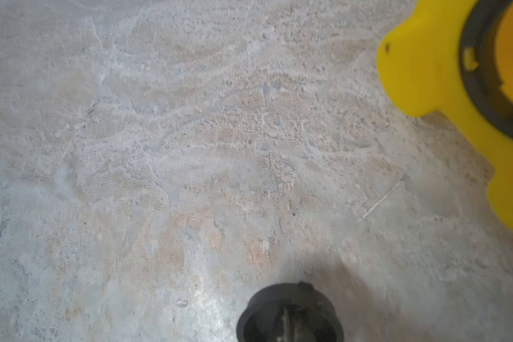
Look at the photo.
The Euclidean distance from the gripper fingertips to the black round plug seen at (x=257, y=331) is 1 centimetre.
